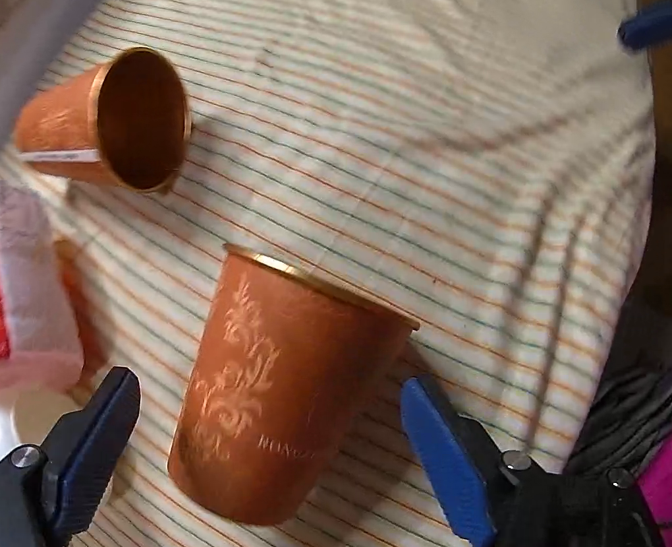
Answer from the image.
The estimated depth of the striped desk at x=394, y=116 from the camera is 19.5 centimeters.
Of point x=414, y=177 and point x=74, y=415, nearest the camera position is point x=74, y=415.
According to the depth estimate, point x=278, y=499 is 11.5 centimeters from the camera.
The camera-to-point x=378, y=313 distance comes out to 11.0 centimeters.
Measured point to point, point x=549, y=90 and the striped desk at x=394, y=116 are 9.7 centimeters apart.
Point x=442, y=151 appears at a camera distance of 18.8 centimeters.
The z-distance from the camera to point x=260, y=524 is 11.6 centimeters.
